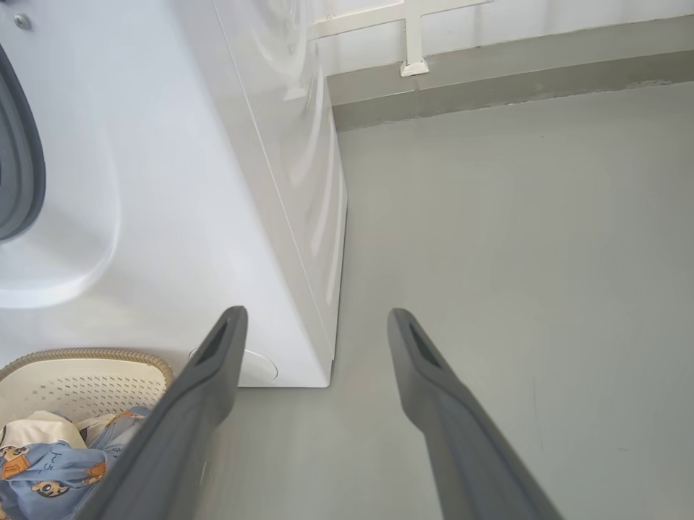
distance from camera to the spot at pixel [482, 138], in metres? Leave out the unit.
0.812

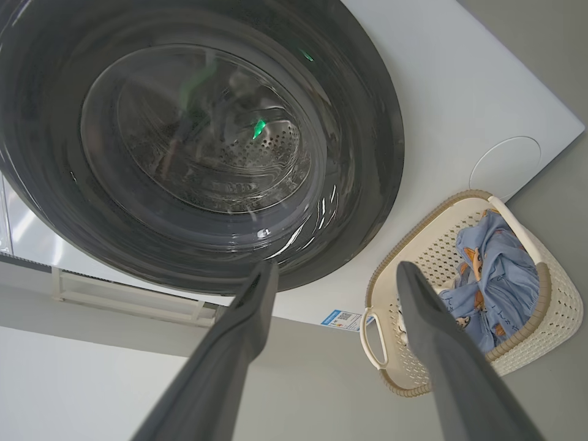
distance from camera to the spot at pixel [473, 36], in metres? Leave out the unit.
0.300

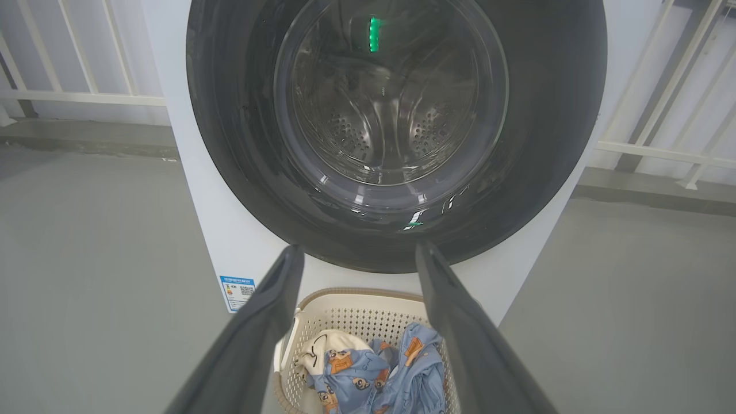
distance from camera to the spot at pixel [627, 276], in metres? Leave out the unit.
0.789

